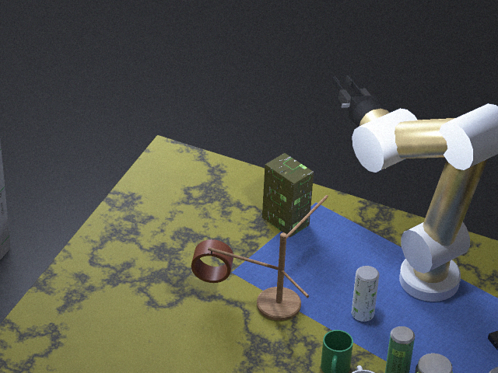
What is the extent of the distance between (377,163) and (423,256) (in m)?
0.285

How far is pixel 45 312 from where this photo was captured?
331.1 cm

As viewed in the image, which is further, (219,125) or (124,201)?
(219,125)

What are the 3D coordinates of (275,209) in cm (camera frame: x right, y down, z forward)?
(6.4, 5.6, 353.2)

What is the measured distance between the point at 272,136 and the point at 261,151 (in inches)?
3.60

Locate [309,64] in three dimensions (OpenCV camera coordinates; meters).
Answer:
(0.218, -0.440, 5.220)

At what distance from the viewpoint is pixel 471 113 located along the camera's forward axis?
307.1cm

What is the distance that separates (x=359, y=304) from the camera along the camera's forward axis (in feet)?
10.783

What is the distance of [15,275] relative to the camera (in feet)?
14.190

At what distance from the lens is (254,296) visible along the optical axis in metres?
3.376

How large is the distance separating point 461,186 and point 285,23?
2380 mm

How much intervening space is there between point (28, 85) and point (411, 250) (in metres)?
2.128

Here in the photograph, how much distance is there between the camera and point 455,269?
3.420 meters

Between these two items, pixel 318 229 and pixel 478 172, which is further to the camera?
pixel 318 229

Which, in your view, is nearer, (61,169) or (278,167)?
(278,167)

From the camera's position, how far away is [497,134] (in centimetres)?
304.7

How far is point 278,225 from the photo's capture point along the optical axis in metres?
3.551

